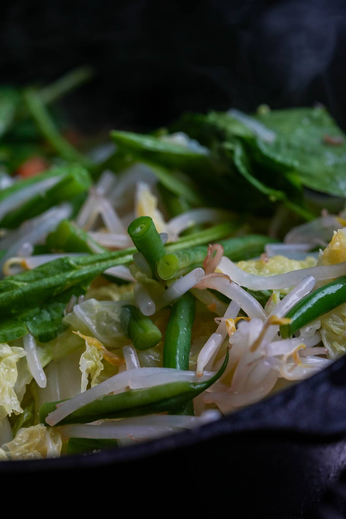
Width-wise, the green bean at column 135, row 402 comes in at 0.9 centimeters.
